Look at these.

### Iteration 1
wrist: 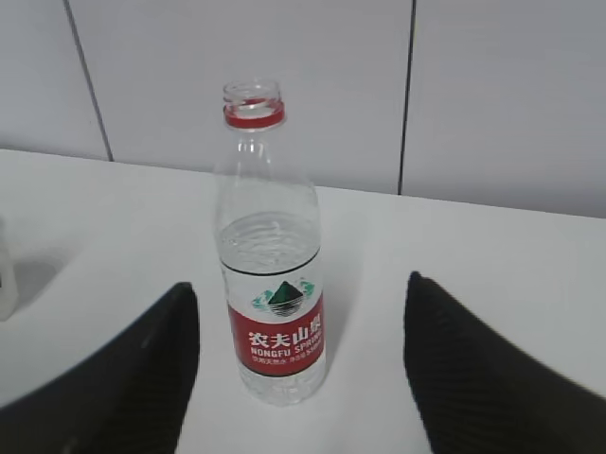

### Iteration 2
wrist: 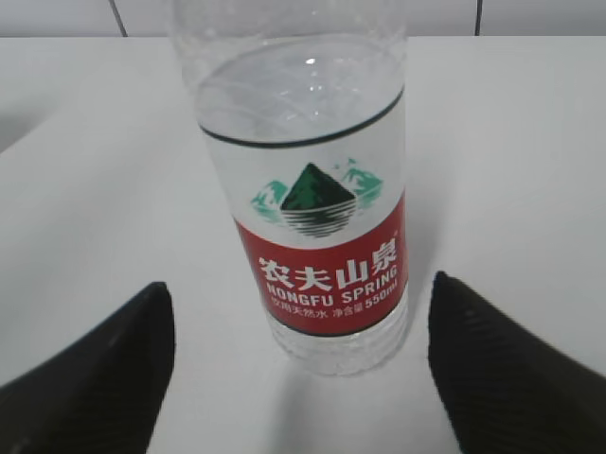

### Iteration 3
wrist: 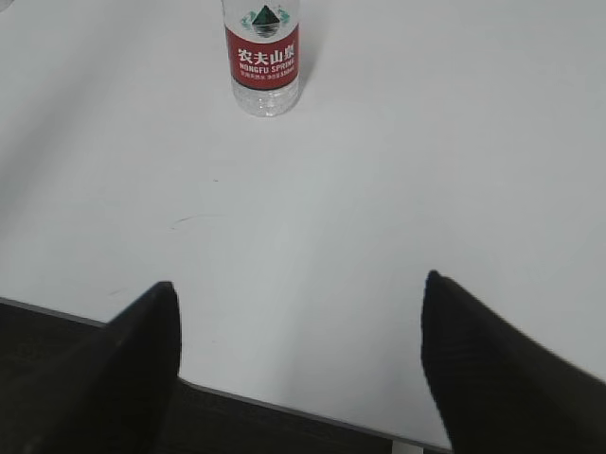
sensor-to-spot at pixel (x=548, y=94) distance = 51.0cm
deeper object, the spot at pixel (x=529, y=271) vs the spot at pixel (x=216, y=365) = The spot at pixel (x=529, y=271)
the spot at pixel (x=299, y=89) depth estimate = 49.1cm
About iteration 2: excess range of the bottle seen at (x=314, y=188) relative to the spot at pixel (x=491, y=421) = 6.3cm
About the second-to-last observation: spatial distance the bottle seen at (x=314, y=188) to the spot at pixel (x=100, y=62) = 47.8cm
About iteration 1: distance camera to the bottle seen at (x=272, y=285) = 27.1cm
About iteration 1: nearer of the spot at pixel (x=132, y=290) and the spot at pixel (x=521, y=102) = The spot at pixel (x=132, y=290)
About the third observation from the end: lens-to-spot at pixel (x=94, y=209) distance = 53.5cm
